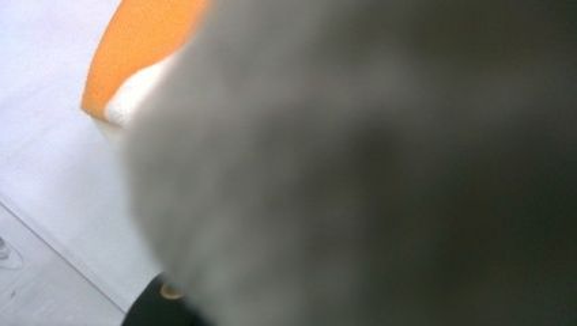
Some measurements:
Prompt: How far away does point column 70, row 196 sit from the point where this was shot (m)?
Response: 0.122 metres

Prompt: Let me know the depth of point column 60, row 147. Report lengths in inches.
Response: 5.3 inches

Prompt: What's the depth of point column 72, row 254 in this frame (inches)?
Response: 4.3 inches

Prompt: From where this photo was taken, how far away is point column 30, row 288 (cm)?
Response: 10.3 centimetres

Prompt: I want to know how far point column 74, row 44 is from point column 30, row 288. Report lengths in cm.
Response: 13.8 centimetres

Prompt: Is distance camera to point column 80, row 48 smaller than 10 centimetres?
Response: No

